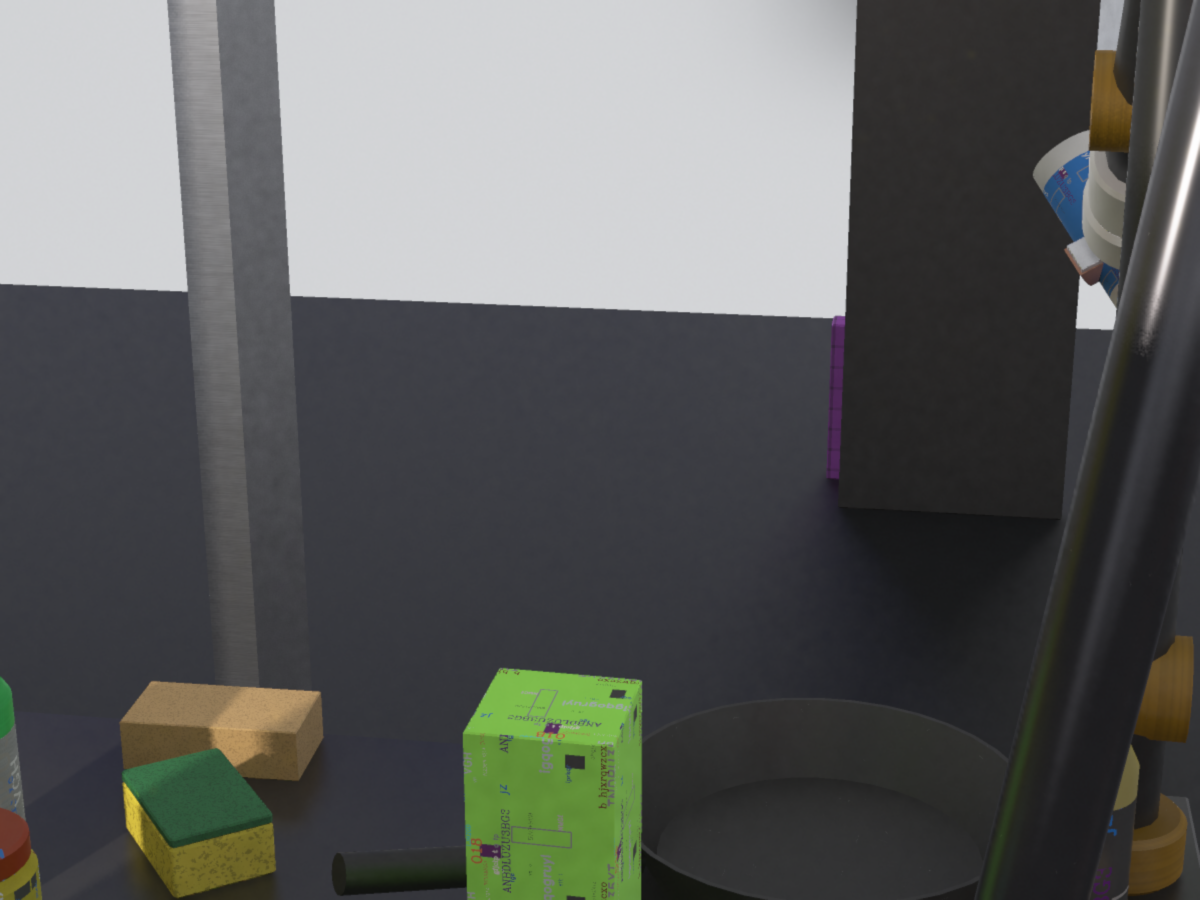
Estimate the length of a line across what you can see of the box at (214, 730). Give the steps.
Physical size ≈ 12.6 cm
Endpoints: (120, 724), (322, 737)
Size in the image = √((322 − 120)² + (737 − 724)²) = 202 px
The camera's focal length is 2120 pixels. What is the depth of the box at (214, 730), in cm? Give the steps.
Depth = focal length × physical size / size in the image = 2120 × 12.6 / 202 = 132.2 cm
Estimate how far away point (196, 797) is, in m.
1.208
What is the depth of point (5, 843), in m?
1.004
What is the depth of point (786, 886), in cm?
118.1
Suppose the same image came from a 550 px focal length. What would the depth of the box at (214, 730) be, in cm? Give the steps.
Depth = focal length × physical size / size in the image = 550 × 12.6 / 202 = 34.3 cm
